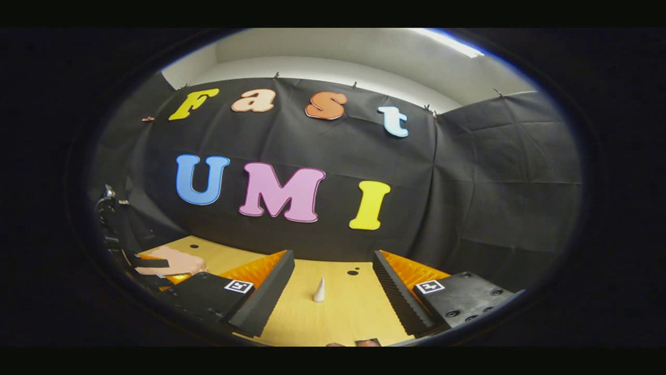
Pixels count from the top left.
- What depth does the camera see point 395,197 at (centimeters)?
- 77.8 cm.
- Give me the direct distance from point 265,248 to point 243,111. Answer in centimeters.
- 82.5 cm.
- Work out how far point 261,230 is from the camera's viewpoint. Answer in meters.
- 0.694 m.
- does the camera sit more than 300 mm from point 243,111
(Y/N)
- Y.
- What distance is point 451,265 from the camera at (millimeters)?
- 593 mm.
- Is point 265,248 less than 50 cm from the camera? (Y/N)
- N.
